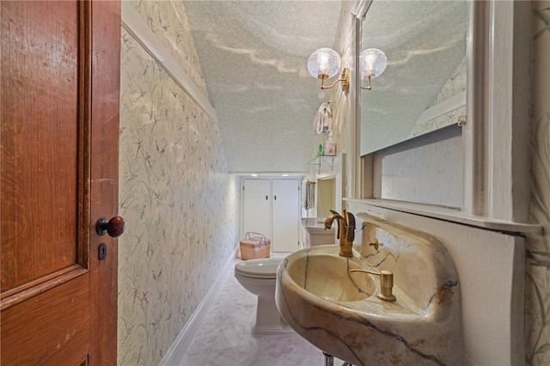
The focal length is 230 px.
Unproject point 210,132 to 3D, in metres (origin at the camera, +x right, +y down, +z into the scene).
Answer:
(-0.61, -0.48, 2.16)

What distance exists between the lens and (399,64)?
34.0 inches

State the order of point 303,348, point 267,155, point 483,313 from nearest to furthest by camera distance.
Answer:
point 483,313 → point 303,348 → point 267,155

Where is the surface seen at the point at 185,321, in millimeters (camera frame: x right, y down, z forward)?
(-603, 932, 1521)

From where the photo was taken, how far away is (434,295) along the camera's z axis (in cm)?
48

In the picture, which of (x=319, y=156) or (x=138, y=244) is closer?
(x=138, y=244)

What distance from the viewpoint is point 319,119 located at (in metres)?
1.75

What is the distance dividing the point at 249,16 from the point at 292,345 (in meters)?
2.34

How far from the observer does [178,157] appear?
1.40 metres

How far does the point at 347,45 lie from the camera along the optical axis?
1.38 metres

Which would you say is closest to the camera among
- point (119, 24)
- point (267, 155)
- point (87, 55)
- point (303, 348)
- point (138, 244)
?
point (87, 55)

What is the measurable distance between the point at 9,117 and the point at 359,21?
1.38 m

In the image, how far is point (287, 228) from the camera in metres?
3.90

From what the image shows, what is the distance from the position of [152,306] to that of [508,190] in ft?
4.46

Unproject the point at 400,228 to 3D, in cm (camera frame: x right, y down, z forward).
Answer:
(37, 13, 67)

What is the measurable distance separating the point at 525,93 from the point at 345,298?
2.49 feet

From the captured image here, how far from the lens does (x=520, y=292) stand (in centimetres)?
35

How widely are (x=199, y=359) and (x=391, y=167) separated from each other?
1600 mm

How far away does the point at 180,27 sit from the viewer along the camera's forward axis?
148 cm

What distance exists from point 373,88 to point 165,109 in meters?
1.06

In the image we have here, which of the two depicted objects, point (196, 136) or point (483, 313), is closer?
point (483, 313)

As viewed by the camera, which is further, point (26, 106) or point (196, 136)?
point (196, 136)

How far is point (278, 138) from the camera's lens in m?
2.60
